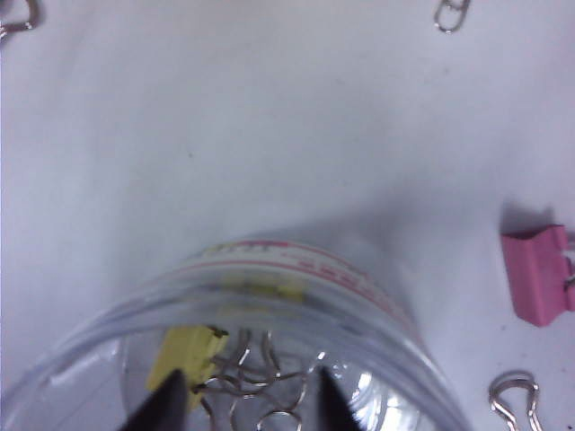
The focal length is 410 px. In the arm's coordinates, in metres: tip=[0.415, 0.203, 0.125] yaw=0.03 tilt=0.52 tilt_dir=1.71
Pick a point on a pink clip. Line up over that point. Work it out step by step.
Pink clip: at (540, 271)
Where the gripper would land: (270, 332)
Gap right in the image ~ 0.076 m
Gap up in the image ~ 0.022 m
Image right, in the arm's axes = (cos(yaw), sin(yaw)) = (cos(0.03), sin(0.03)) = (1.000, 0.030)
Image up, in the arm's axes = (-sin(yaw), cos(yaw)) = (-0.030, 1.000)
Move = gap right * image right + gap up * image up = 0.076 * (1.000, 0.030) + 0.022 * (-0.030, 1.000) = (0.075, 0.024) m
Goal = tip + move = (0.415, 0.203) + (0.075, 0.024) = (0.490, 0.227) m
Distance to move = sqrt(0.075**2 + 0.024**2) = 0.079 m
Lined up already (within 0.02 m)? 0.079 >= 0.02, so no
